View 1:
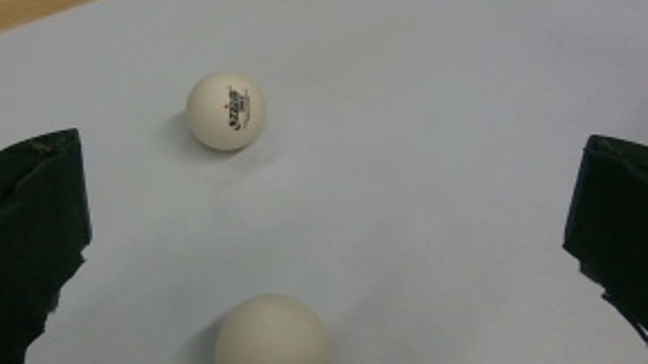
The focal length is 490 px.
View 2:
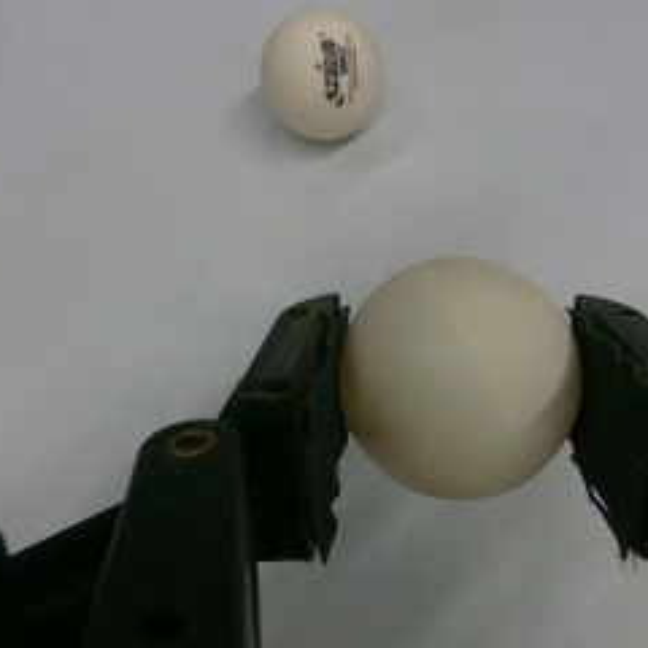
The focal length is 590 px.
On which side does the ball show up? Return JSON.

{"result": "right"}

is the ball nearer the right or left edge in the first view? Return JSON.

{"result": "left"}

